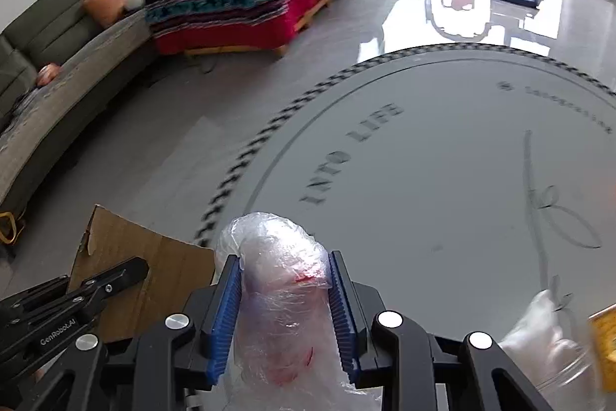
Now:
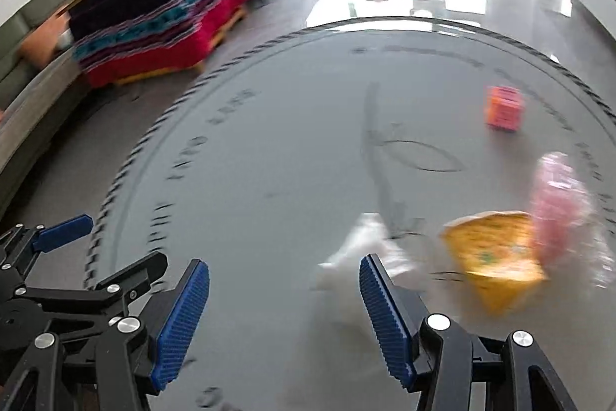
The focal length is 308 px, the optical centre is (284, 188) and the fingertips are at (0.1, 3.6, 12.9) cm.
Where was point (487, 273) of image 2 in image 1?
[615, 358]
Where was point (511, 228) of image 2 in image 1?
out of view
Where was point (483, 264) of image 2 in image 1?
[614, 350]
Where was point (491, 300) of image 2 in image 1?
[613, 382]
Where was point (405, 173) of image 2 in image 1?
[559, 243]
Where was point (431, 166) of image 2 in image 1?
[579, 240]
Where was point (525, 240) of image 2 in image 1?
out of view
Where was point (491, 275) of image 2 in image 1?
out of view
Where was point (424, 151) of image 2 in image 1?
[572, 222]
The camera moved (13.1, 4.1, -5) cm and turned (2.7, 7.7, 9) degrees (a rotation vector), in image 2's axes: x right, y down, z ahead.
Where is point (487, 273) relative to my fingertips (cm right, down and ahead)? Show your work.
Match in image 1: (615, 358)
Lens distortion: too large to triangulate
Depth by eye ≈ 18.4 cm
Right of the camera ≈ 15.0 cm
Down from the camera ≈ 6.3 cm
Offset = (right, down, depth) - fingertips = (15.0, 6.3, 18.4) - (0.1, 3.6, 12.9) = (14.9, 2.7, 5.5) cm
Between the fingers? no
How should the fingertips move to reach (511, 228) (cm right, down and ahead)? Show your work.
Match in image 1: out of view, so can't triangulate
Depth by eye ≈ 20.4 cm
Right of the camera ≈ 19.0 cm
Down from the camera ≈ 3.4 cm
Offset = (right, down, depth) - fingertips = (19.0, 3.4, 20.4) - (0.1, 3.6, 12.9) = (18.9, -0.2, 7.5) cm
Between the fingers? no
